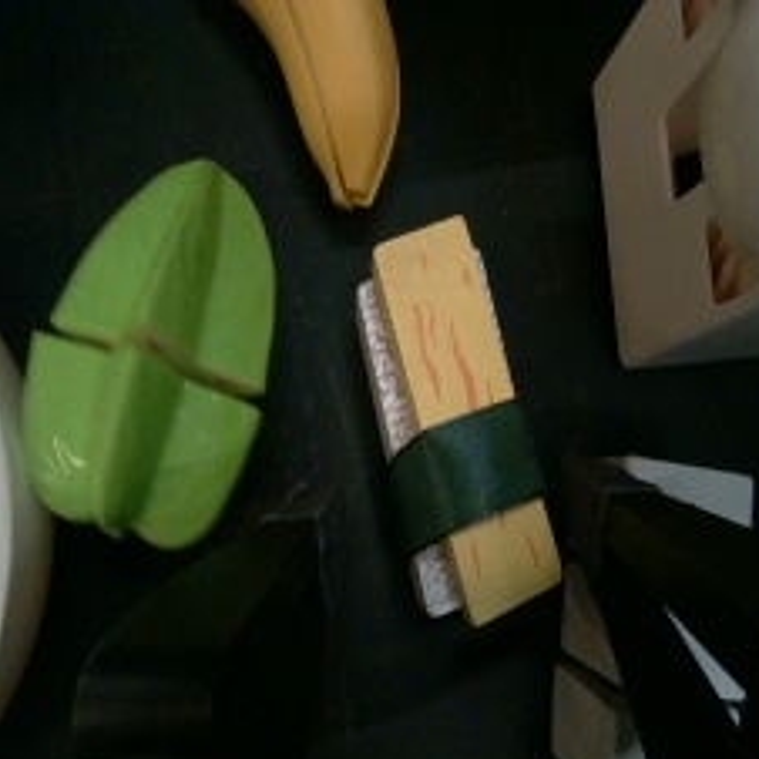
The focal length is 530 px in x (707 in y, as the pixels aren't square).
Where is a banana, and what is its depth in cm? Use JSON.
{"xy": [334, 102], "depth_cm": 13.0}
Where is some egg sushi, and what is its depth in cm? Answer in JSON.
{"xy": [451, 421], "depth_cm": 12.7}
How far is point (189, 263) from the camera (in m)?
0.12
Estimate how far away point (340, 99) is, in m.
0.13
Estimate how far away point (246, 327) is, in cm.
12.7
